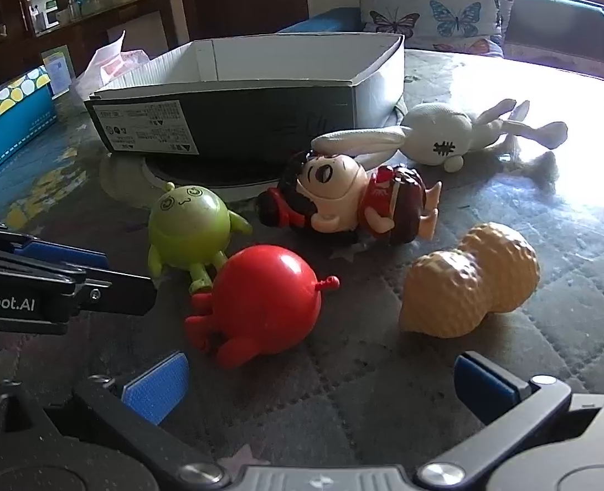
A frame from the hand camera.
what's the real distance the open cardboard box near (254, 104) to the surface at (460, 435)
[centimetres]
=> 26.2cm
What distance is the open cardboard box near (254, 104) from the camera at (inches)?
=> 11.9in
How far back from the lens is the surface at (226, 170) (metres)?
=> 0.354m
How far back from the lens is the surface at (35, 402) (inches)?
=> 2.7in
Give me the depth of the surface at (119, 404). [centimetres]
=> 7.5cm
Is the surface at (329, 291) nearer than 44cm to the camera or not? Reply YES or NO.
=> YES
